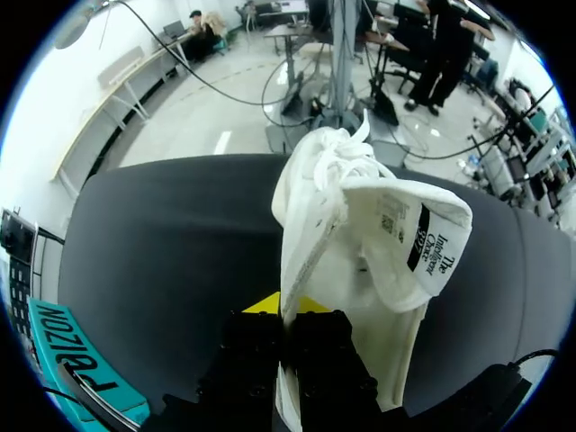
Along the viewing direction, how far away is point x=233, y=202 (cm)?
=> 23.7 cm
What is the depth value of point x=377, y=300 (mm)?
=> 139 mm
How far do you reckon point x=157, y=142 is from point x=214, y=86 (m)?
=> 1.024 m
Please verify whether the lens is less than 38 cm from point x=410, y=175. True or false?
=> True
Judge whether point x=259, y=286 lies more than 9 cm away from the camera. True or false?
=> True
